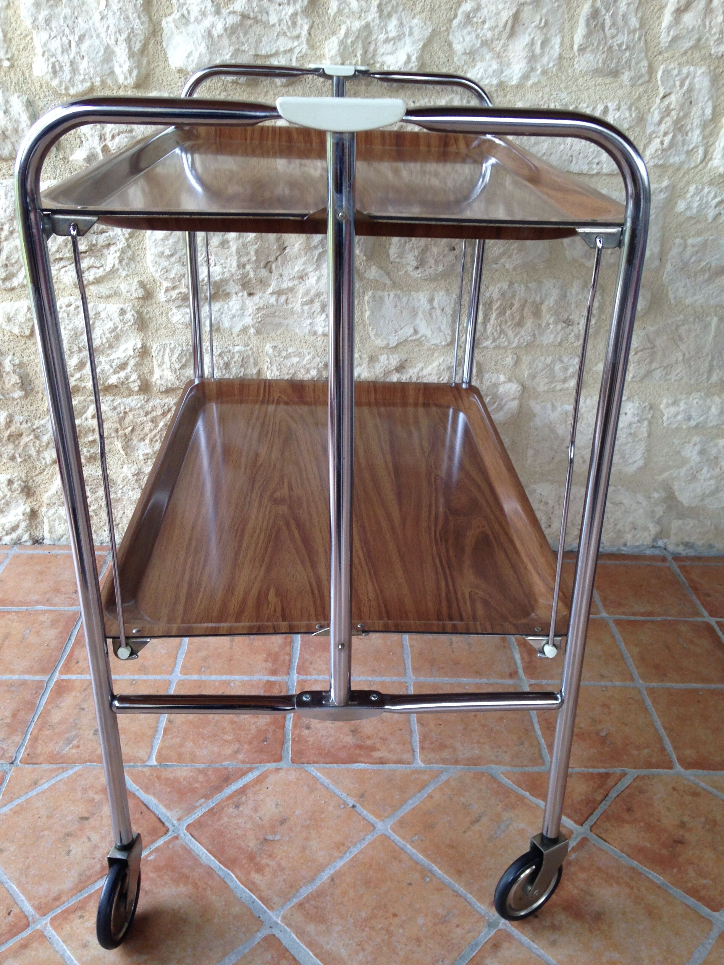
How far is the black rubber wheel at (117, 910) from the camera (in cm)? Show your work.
Endpoints: (124, 862), (104, 948)
Real size ~ 8.4 cm
Apparent size = sqrt((124 - 104)**2 + (948 - 862)**2) = 88 px
Focal length ~ 920 px
Distance = focal length * real size / apparent size = 920 * 8.4 / 88 = 87.8 cm
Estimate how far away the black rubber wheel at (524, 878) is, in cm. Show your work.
Endpoints: (542, 853), (496, 911)
Real size ~ 7.3 cm
Apparent size = sqrt((542 - 496)**2 + (911 - 853)**2) = 74 px
Distance = focal length * real size / apparent size = 920 * 7.3 / 74 = 90.8 cm
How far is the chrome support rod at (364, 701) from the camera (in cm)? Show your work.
Endpoints: (110, 704), (559, 704)
Real size ~ 38.3 cm
Apparent size = 559 - 110 = 449 px
Distance = focal length * real size / apparent size = 920 * 38.3 / 449 = 78.5 cm
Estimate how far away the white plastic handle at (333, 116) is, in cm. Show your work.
Endpoints: (277, 110), (406, 110)
Real size ~ 8.4 cm
Apparent size = 406 - 277 = 129 px
Distance = focal length * real size / apparent size = 920 * 8.4 / 129 = 59.9 cm
